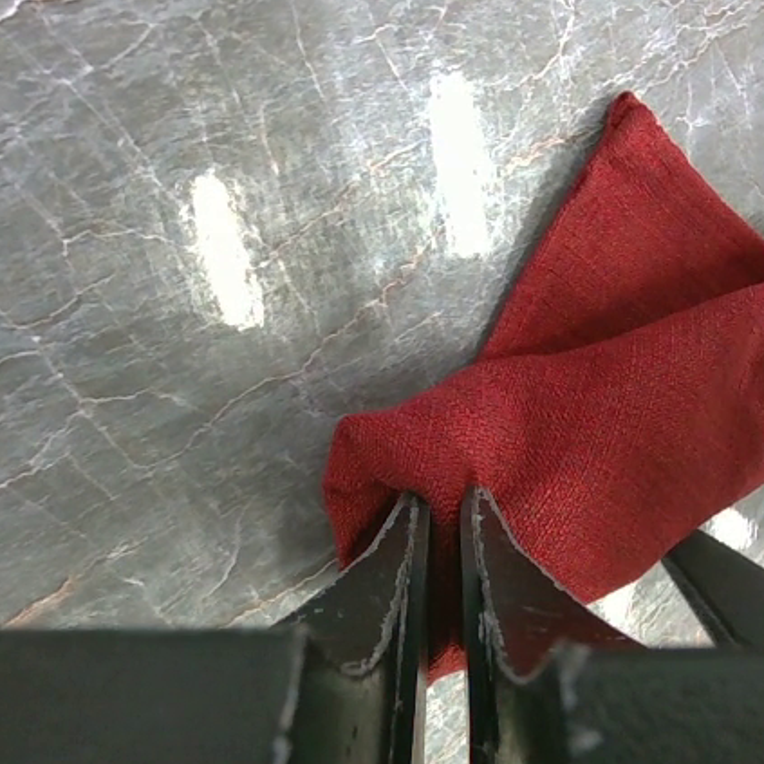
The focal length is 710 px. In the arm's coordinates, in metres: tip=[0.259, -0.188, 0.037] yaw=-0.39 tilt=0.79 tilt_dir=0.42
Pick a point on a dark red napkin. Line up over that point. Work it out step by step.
Dark red napkin: pixel (634, 396)
Where the gripper would land: (446, 504)
Offset right in the image ≈ 0.058 m
Offset up in the image ≈ 0.013 m
Image right, in the arm's axes = (cos(yaw), sin(yaw)) = (cos(-0.39), sin(-0.39)) = (0.925, -0.380)
Image up, in the arm's axes = (-sin(yaw), cos(yaw)) = (0.380, 0.925)
Move = offset right · image right + offset up · image up = 0.058 · (0.925, -0.380) + 0.013 · (0.380, 0.925) = (0.059, -0.010) m
Goal = tip + move = (0.259, -0.188) + (0.059, -0.010) = (0.318, -0.198) m
Distance to move = √(0.059² + (-0.010)²) = 0.060 m
Lined up before the move (within 0.02 m)? 0.060 ≥ 0.02, so no
